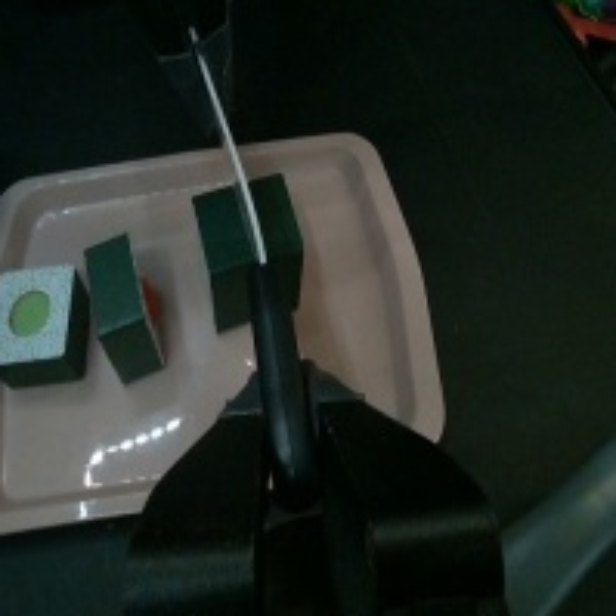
What's the distance to the spot at (509, 1) from the camera position in inches? -> 13.6 in.
Along the viewing direction, how far away is the spot at (509, 484) in inches? -> 8.2 in.
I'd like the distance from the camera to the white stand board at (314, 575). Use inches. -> I don't see the white stand board anywhere in the frame.
Locate the pink tray and estimate the distance from the camera (inches). -> (69, 450), 7.9 in
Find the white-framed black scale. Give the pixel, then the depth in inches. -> I don't see any white-framed black scale in this image.
